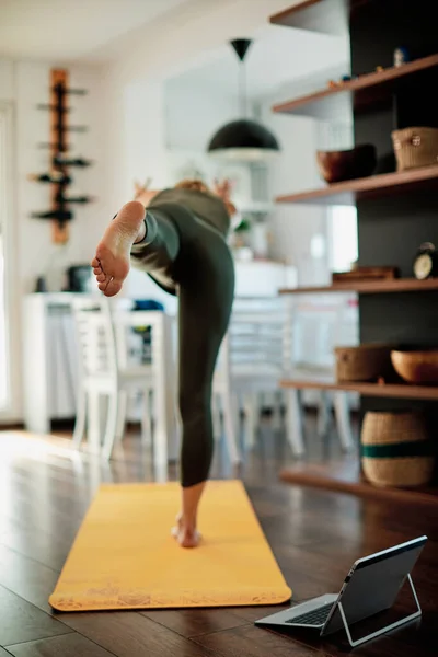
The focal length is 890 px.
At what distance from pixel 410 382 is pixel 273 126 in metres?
4.83

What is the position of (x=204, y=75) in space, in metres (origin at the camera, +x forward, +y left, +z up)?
(7.36, 0.12, 2.10)

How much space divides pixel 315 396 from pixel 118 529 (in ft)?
12.8

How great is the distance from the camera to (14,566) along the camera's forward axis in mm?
2645

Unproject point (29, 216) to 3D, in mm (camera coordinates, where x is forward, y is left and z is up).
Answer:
(6473, 1385, 818)

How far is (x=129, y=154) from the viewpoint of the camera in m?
6.46

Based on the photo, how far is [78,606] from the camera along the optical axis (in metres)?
2.24

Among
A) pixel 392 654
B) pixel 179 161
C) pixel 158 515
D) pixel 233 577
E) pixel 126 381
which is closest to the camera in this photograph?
pixel 392 654

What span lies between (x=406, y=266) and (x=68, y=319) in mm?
2957

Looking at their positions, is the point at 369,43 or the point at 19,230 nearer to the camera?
the point at 369,43

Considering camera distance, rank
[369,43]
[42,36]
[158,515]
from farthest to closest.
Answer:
[42,36] > [369,43] > [158,515]

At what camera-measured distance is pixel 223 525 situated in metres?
3.10

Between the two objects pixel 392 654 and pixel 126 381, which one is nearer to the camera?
pixel 392 654

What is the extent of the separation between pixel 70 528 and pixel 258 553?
0.78 m

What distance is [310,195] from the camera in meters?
3.98

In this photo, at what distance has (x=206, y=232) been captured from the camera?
2.68 metres

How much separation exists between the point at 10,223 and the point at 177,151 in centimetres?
170

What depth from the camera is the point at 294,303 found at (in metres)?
4.94

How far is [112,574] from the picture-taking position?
249 cm

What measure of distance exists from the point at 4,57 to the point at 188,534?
15.4ft

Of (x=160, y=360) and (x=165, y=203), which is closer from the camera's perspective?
(x=165, y=203)

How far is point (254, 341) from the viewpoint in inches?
196

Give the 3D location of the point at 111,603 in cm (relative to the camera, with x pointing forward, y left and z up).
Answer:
(225, 27, -70)
